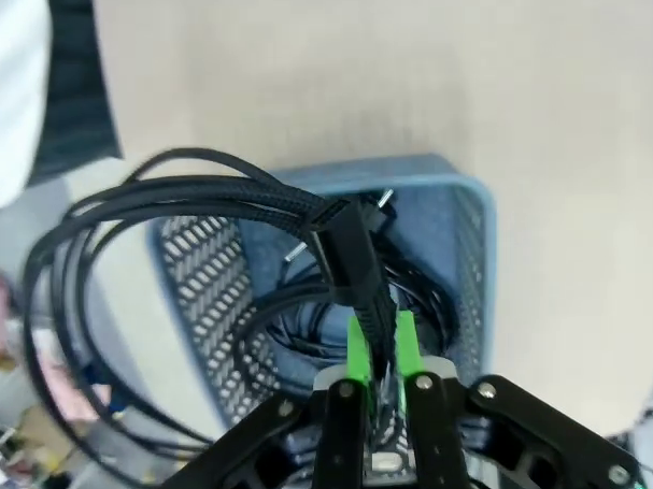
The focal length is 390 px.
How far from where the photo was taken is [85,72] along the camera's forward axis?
352 millimetres

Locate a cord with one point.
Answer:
[352, 259]

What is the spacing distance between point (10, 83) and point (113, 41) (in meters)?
0.116

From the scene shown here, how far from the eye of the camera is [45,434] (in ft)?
7.045

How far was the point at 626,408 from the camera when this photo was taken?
1.224 feet

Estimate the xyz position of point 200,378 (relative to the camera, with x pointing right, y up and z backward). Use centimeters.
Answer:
(-10.4, -11.1, -29.9)

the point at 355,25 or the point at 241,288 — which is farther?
the point at 241,288

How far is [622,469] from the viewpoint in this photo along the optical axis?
0.199 ft

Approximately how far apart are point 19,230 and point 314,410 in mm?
2418

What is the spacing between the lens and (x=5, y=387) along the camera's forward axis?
2015 mm

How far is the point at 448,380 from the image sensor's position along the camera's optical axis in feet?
0.358

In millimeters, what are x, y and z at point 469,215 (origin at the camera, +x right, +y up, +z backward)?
(95, 20, -247)

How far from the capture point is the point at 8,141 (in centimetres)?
29.4

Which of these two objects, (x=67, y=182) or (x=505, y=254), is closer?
(x=505, y=254)

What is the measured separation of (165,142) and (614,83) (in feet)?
1.383

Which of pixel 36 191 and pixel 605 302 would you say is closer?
pixel 605 302

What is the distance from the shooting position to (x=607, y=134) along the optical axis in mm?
269

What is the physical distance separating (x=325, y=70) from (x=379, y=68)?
0.044m
